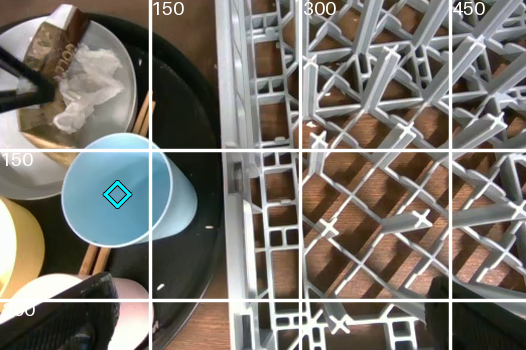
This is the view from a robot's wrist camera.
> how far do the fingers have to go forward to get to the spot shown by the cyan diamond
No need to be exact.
About 160 millimeters along the axis.
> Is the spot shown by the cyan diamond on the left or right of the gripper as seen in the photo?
Left, I think.
